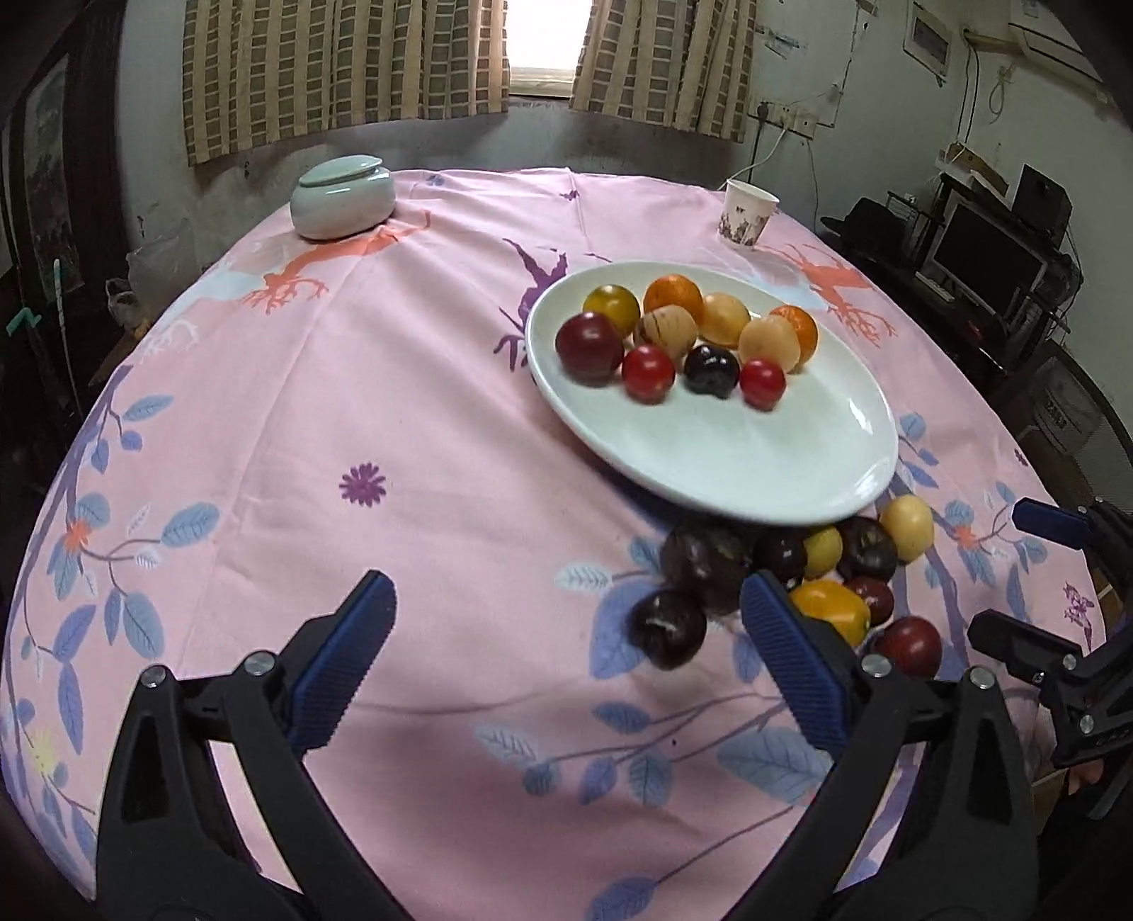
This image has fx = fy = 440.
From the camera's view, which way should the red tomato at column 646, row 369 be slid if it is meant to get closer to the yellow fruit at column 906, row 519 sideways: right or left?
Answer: right
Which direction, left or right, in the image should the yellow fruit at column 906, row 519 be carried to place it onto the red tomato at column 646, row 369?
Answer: left
